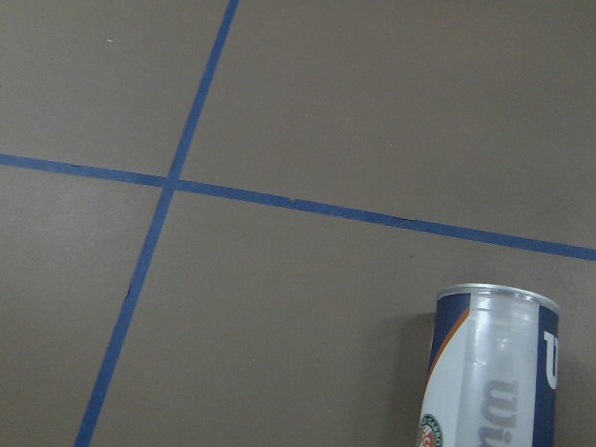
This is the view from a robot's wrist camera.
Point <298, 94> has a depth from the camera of 0.42 meters.
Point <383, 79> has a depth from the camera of 0.43 meters.
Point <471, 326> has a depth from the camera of 0.28 meters.
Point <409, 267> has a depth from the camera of 0.35 meters.
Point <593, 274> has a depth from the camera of 0.35 meters.
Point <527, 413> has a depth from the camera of 0.25 meters.
